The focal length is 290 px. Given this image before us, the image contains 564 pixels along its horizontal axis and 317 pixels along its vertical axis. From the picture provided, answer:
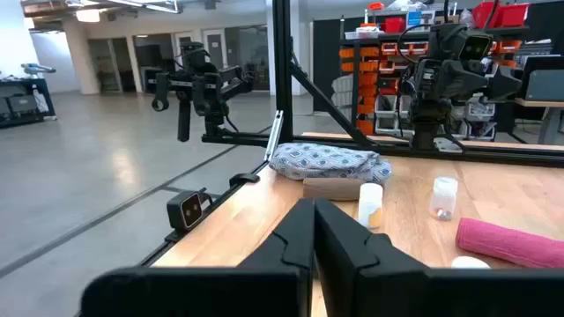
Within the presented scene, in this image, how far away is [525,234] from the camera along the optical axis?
34.4 cm

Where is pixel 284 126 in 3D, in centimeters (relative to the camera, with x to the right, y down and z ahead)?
(0.4, -9.3, 80.2)

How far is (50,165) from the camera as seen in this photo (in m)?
3.21

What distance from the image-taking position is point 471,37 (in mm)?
504

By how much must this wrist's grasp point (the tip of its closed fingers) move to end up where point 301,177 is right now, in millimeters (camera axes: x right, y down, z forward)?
(28, 18, 474)

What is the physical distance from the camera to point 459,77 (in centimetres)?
48.9

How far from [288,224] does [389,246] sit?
2.7cm

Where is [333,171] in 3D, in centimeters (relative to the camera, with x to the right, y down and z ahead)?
(9.7, 2.2, 54.9)

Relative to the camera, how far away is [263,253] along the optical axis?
0.212ft

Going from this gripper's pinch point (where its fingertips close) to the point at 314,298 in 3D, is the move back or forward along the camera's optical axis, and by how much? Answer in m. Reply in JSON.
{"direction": "forward", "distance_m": 0.203}

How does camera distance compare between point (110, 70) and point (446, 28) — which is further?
point (110, 70)

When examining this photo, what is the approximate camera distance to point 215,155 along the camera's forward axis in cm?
339.0

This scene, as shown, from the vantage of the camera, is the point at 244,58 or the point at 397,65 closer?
the point at 397,65

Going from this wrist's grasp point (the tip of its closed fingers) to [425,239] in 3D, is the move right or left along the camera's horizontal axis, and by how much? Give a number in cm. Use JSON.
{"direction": "right", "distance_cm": 19.1}

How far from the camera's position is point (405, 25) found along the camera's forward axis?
2.10m

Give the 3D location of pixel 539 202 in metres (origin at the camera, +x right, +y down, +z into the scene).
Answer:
(0.440, 0.074, 0.486)

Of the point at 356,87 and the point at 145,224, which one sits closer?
the point at 145,224

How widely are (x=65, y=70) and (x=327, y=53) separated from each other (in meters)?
4.89

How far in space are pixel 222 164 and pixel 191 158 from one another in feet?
1.41

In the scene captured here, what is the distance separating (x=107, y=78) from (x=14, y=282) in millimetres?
5025

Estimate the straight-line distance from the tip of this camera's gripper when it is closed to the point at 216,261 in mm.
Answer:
303

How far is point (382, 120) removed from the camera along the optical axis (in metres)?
2.47

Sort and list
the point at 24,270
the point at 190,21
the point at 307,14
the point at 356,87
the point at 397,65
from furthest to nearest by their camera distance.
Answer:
the point at 190,21, the point at 307,14, the point at 356,87, the point at 397,65, the point at 24,270

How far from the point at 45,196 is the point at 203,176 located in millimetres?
1349

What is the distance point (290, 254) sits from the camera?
6.3 cm

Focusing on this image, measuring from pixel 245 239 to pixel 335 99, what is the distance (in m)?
2.50

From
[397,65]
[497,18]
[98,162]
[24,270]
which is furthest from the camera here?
[98,162]
